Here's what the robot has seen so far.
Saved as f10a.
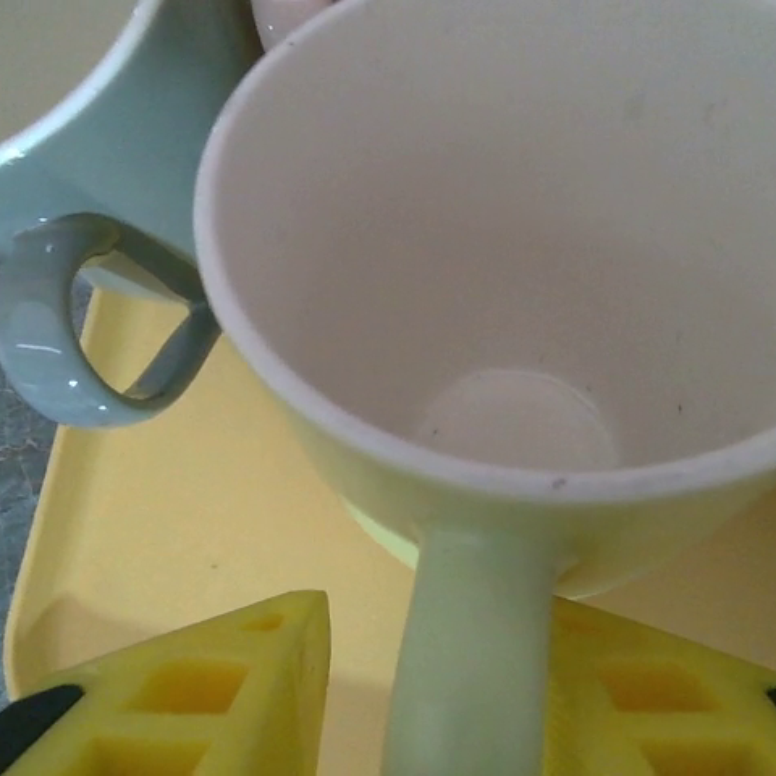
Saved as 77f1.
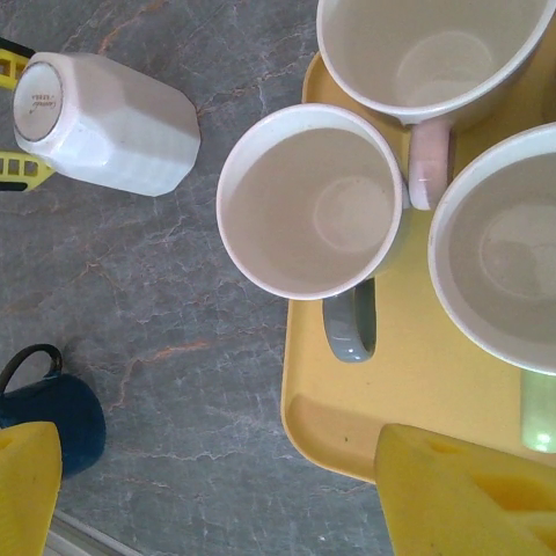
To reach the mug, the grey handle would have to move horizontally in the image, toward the left.
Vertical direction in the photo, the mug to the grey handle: down.
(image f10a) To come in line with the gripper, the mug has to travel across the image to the left.
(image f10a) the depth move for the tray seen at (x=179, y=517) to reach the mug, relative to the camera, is closer
